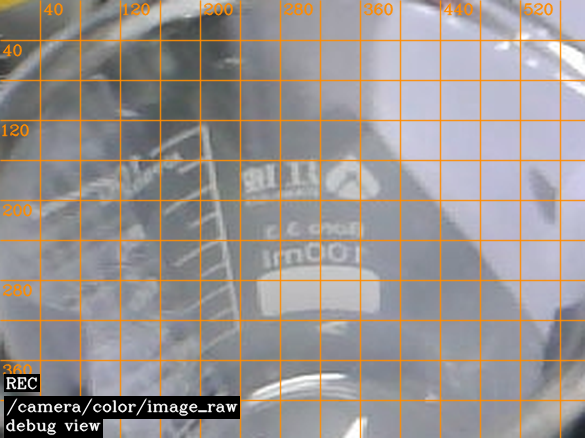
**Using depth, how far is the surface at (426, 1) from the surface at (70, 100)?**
About 3.9 centimeters, straight-line.

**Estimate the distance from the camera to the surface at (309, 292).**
Depth: 13.3 centimeters.

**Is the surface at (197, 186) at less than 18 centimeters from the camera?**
yes

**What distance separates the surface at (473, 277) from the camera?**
Maybe 12.6 centimeters.

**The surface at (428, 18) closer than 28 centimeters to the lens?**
yes

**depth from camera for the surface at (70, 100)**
About 10.9 centimeters from the camera.

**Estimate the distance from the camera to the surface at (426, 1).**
I'd say 11.4 centimeters.

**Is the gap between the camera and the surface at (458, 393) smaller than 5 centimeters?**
no

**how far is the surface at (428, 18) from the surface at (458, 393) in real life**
They're about 4.3 centimeters apart.

